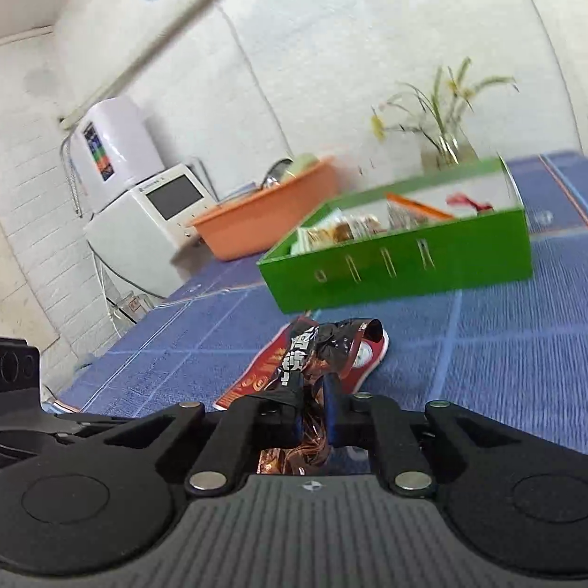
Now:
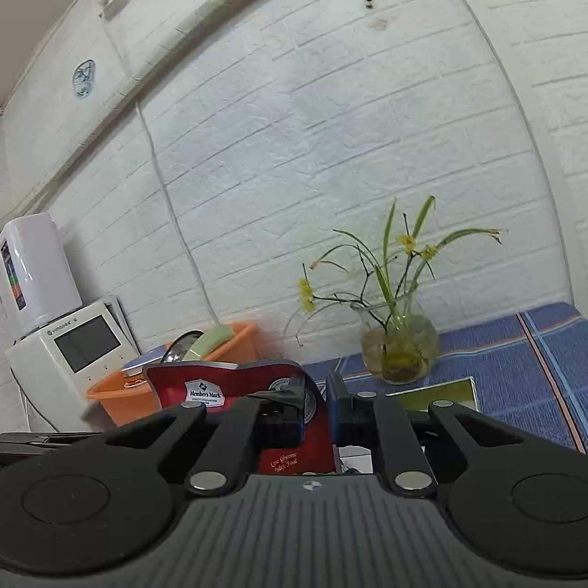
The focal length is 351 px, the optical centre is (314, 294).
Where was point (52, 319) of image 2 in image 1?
[139, 181]
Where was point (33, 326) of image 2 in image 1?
[122, 189]
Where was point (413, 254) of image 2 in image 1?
[458, 96]
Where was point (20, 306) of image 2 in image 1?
[106, 177]
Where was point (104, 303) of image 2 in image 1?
[185, 165]
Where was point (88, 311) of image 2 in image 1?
[172, 172]
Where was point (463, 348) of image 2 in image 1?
hidden
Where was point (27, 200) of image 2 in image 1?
[98, 94]
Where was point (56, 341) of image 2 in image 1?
[148, 196]
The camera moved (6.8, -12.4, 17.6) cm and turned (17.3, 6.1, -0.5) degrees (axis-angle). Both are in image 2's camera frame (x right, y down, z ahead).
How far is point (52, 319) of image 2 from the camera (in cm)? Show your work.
Match in image 1: (139, 181)
Lens distortion: too large to triangulate
Estimated depth: about 67.8 cm
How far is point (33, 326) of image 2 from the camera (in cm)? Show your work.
Match in image 1: (122, 189)
Lens distortion: too large to triangulate
Estimated depth: about 65.6 cm
